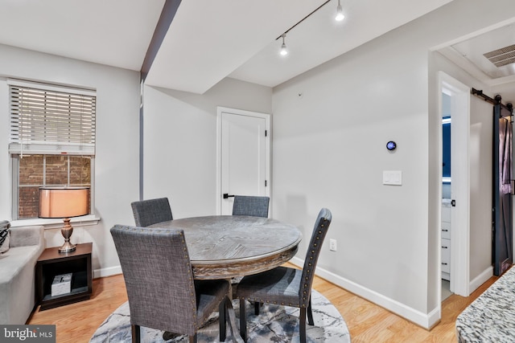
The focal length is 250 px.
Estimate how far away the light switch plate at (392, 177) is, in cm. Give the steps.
Edge pixels: (382, 178), (402, 178)
True size: about 17.7 cm
Size in pixels = 402 - 382 = 20 px
Distance = focal length * true size / size in pixels = 250 * 17.7 / 20 = 221.2 cm
